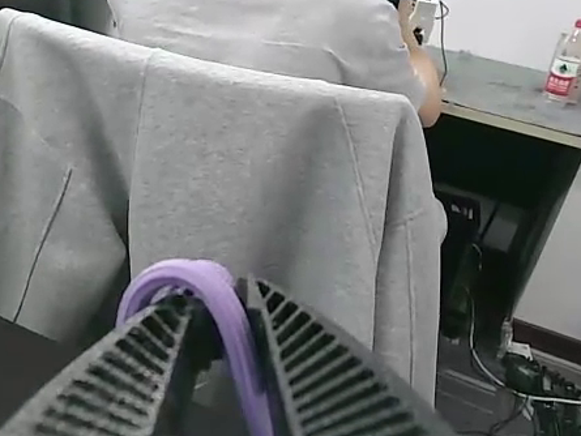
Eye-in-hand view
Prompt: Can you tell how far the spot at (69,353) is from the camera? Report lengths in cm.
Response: Close to 50.6 centimeters.

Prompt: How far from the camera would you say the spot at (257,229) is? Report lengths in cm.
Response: That's 52.4 centimeters.

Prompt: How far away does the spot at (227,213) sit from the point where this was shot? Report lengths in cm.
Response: Roughly 51.8 centimeters from the viewpoint.

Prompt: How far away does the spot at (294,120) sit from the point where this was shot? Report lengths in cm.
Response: Looks like 48.0 centimeters.

